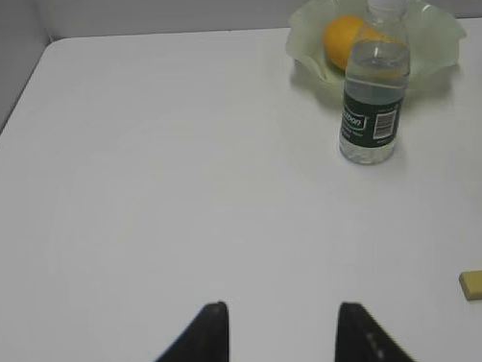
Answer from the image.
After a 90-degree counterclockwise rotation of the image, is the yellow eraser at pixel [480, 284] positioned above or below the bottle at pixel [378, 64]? above
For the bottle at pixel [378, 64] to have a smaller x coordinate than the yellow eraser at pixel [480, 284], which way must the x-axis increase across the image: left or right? right
